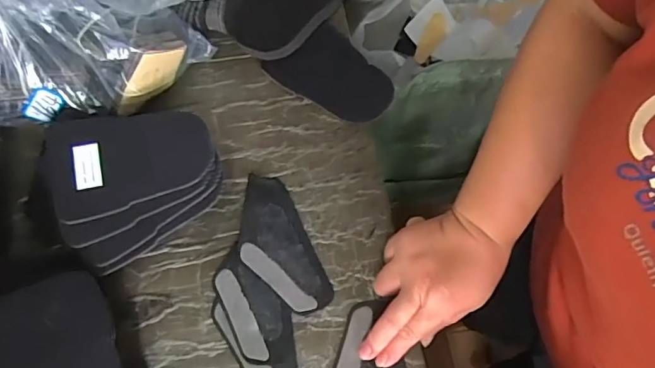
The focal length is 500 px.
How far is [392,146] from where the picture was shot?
0.765 m

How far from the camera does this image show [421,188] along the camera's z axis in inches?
34.75

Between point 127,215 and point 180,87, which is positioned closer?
point 127,215

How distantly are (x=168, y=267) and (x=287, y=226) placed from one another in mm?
116

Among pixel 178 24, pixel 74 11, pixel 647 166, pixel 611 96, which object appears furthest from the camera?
pixel 178 24

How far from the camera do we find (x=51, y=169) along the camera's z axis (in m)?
0.440

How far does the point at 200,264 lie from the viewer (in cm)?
46.5

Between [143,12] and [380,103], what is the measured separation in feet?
0.796

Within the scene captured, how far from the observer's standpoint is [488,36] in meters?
0.748

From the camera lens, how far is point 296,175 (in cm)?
50.1

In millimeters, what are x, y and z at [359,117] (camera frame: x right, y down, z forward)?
(34, -69, 519)

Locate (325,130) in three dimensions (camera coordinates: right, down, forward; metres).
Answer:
(-0.002, -0.055, 0.519)

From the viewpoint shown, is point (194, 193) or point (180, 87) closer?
point (194, 193)

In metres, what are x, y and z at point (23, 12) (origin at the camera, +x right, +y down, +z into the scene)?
(-0.257, -0.145, 0.423)

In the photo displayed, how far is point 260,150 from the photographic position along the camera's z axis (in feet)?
1.675

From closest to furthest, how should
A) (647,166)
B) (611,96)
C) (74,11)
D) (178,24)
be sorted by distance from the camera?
(647,166) → (611,96) → (74,11) → (178,24)

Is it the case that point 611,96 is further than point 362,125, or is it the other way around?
point 362,125

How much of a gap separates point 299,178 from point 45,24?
0.260 m

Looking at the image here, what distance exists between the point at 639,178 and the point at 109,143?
401mm

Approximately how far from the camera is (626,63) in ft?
0.821

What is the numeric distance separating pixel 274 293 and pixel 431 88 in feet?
1.168

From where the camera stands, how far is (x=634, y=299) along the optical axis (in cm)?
24.6

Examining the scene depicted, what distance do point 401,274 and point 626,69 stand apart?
234 mm
